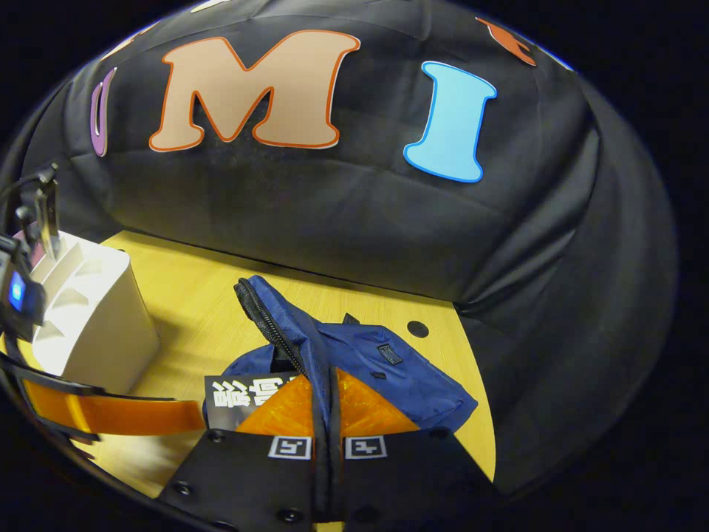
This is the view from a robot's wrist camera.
Q: Checking: how far is the spot at pixel (511, 268) from my camera right now?
A: 20.4 inches
Q: Looking at this photo, is the spot at pixel (182, 120) farther from the camera than the spot at pixel (526, 316)?
A: No
Q: distance camera the spot at pixel (264, 125)
A: 12.8 inches
Q: Say the depth of the spot at pixel (466, 281).
A: 21.9 inches
Q: Measure the straight-line distance from the spot at pixel (466, 281) to the spot at pixel (290, 253).
A: 17.3 inches
Q: How far apart are the spot at pixel (526, 316) and the spot at pixel (182, 120) in real space, point to point?
A: 40.7 inches
